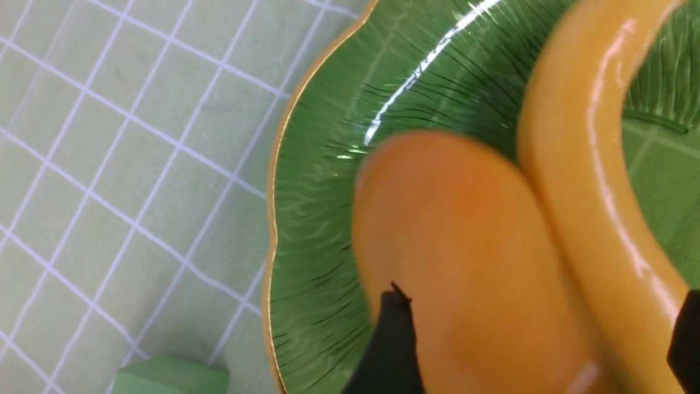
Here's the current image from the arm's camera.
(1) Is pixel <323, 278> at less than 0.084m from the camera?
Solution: no
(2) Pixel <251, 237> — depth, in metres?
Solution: 0.230m
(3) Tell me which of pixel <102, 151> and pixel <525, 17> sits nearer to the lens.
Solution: pixel <525, 17>
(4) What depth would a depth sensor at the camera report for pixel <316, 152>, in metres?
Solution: 0.196m
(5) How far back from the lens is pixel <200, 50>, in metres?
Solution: 0.267m
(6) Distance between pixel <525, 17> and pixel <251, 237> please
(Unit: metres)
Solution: 0.147m
